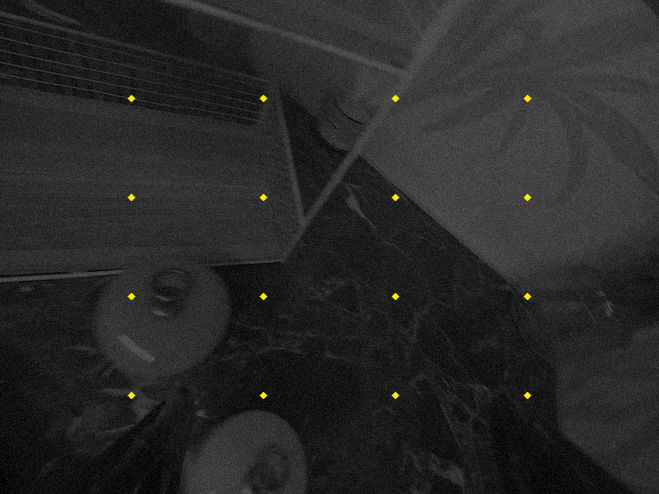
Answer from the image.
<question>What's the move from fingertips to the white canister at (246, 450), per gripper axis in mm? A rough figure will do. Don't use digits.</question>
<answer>Sixty-one millimetres to the left, one hundred sixteen millimetres down, fifty-one millimetres forward.</answer>
